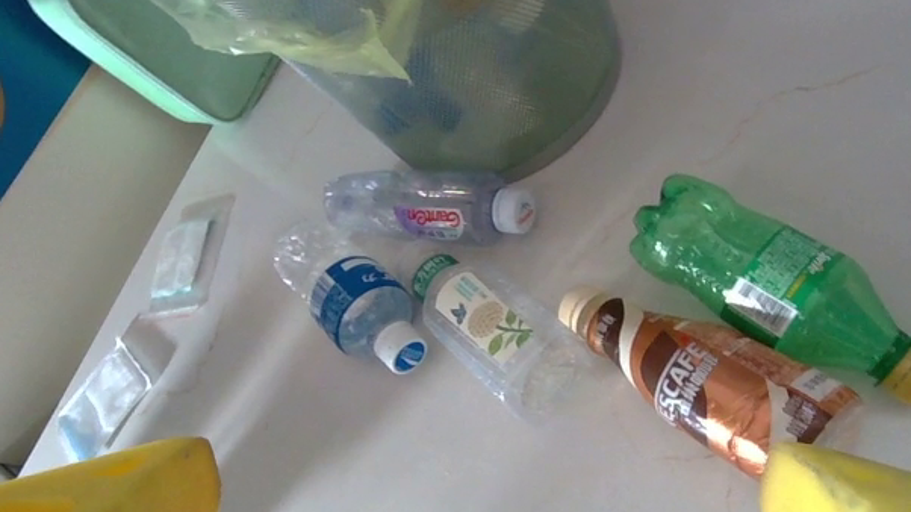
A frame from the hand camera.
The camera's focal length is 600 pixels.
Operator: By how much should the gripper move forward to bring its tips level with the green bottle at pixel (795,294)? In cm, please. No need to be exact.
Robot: 18 centimetres
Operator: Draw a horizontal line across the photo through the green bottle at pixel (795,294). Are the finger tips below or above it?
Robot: Below
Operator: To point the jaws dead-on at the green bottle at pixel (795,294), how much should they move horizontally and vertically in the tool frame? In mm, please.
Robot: Right 147 millimetres, then down 71 millimetres
